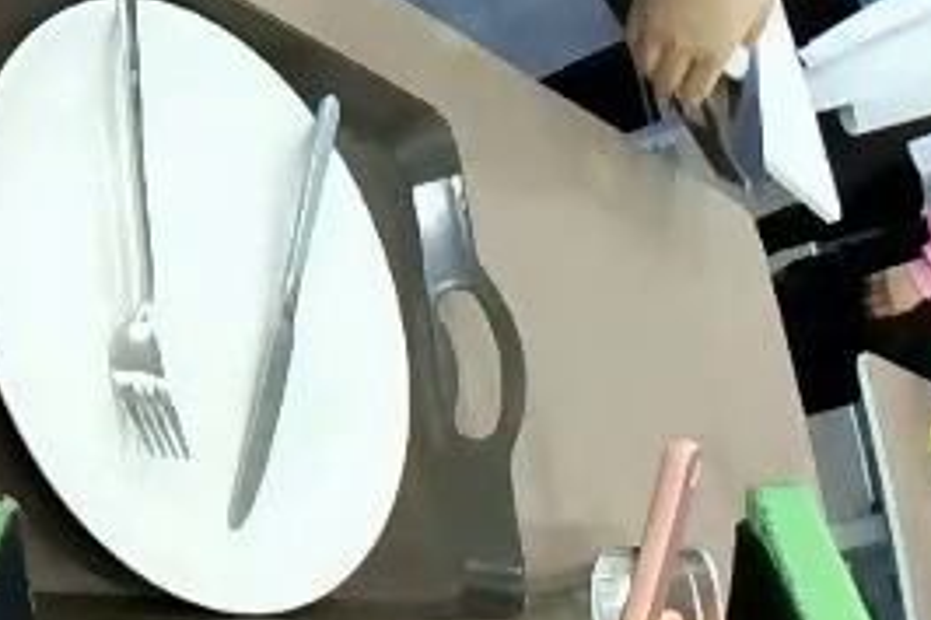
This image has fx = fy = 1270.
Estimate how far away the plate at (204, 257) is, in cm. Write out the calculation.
Real size ≈ 25.1 cm
Edges: (66, 8), (304, 603)
Size in pixels = sqrt((304 - 66)^2 + (603 - 8)^2) = 641 px
Distance = focal length * real size / size in pixels = 1270 * 25.1 / 641 = 49.7 cm
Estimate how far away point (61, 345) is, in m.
0.435
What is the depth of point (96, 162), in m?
0.480
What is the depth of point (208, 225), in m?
0.527
